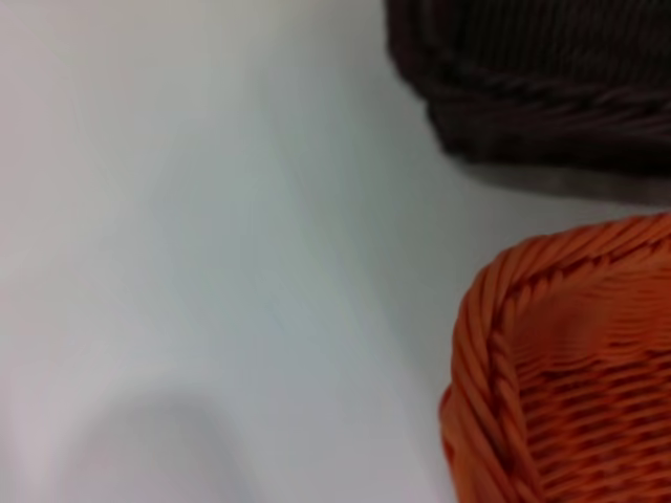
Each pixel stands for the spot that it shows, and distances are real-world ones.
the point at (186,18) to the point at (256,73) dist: 0.05 metres
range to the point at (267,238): 0.30 metres
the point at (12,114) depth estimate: 0.31 metres
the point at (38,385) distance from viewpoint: 0.28 metres
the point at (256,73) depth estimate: 0.31 metres
